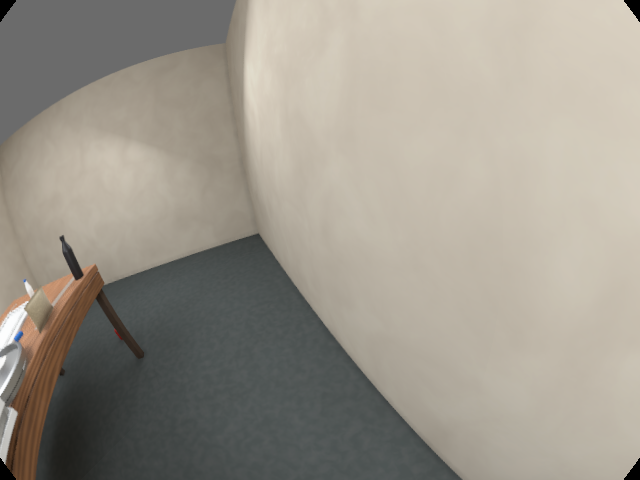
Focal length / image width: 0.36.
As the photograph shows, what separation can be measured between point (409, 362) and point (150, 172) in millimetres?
2954

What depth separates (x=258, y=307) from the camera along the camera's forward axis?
165.3 cm

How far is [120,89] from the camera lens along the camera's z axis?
157.6 centimetres

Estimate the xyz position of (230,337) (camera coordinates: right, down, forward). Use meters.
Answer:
(-0.597, 0.651, 1.386)

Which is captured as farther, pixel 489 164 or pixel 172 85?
pixel 172 85

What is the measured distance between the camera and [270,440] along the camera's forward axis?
754mm

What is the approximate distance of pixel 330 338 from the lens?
1.313 m

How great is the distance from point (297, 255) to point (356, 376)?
82.4 cm

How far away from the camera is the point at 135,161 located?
199.8 centimetres

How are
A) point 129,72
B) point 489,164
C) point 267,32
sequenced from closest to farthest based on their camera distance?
point 489,164 → point 267,32 → point 129,72

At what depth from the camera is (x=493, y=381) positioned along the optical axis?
0.346m

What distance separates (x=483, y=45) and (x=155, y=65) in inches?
123.36

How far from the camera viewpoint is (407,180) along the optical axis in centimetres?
46.8

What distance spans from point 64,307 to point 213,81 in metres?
2.650

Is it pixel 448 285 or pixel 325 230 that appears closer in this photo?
pixel 448 285

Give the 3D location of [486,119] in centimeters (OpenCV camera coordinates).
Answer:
(25.4, -18.4, 25.8)

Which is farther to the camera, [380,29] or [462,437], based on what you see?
[462,437]

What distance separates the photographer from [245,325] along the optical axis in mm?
1485

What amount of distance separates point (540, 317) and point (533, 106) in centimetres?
32.2

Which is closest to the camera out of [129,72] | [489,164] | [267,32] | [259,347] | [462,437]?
[489,164]

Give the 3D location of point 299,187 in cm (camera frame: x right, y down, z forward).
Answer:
(-9.8, -25.0, 108.8)

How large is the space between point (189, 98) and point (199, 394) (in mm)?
2833

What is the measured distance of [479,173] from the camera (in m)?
0.307
